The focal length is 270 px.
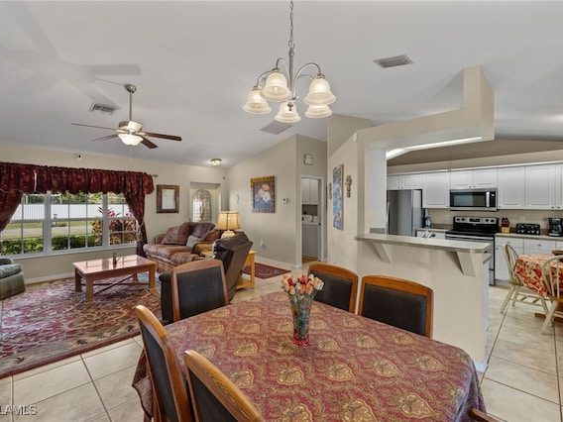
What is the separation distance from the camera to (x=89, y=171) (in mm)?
5347

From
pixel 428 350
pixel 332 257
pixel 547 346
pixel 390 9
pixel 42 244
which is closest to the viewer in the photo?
pixel 428 350

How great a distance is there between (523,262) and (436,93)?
217 cm

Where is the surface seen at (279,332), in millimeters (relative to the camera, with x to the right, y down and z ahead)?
(-12, 657, 1482)

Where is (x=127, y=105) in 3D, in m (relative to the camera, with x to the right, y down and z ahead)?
(-2.05, -1.40, 3.68)

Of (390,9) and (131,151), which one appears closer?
(390,9)

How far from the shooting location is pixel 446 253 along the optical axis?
2.55 meters

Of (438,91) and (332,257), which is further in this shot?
(332,257)

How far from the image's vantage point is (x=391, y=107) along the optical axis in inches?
145

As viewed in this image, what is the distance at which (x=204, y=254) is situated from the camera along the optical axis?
485 centimetres

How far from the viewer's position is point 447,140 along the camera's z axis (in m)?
3.04

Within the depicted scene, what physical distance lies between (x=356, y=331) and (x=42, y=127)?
5125 millimetres

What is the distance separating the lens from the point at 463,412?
3.35 feet

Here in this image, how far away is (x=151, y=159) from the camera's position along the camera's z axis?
6.18 metres

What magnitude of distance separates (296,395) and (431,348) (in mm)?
734

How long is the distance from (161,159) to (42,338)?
4.20 metres

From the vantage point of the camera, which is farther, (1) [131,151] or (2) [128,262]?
(1) [131,151]

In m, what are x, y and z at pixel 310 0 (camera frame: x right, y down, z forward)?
(0.21, -1.46, 1.90)

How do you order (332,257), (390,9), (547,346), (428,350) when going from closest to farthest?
1. (428,350)
2. (390,9)
3. (547,346)
4. (332,257)

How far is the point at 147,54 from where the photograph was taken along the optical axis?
2.70 meters

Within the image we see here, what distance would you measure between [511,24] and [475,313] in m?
2.24

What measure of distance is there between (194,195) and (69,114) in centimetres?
383

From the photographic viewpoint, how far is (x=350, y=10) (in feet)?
6.40
